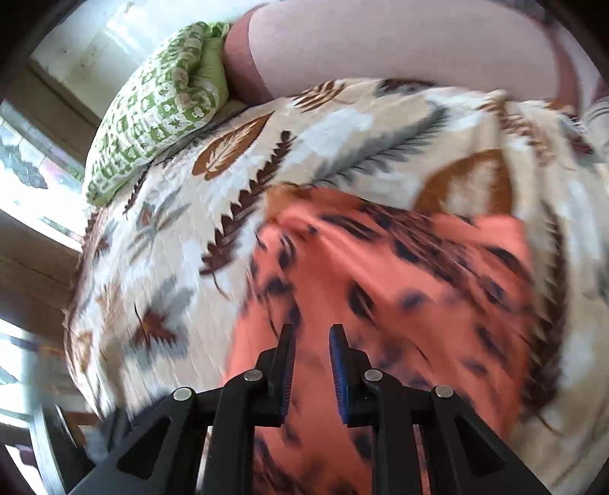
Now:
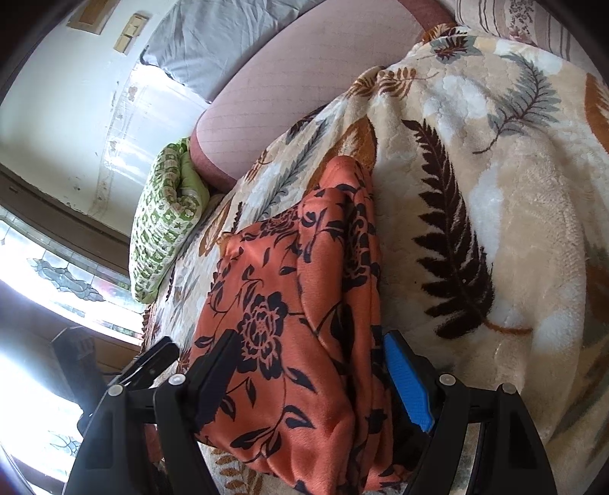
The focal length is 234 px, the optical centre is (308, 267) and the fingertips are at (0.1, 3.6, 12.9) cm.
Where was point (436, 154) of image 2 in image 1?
[563, 263]
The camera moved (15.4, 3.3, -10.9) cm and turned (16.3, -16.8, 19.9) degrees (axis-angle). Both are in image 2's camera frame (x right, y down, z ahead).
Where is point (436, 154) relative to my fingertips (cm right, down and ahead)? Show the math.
In image 1: (563, 263)
Lens distortion: too large to triangulate
Depth by eye: about 16.9 cm
Right of the camera: about 11.4 cm
Down from the camera: about -10.2 cm
Offset = (right, down, depth) - fingertips = (11.4, -10.2, 16.9) - (0.1, 3.6, 12.9) = (11.3, -13.8, 4.0) cm
Between the fingers? no
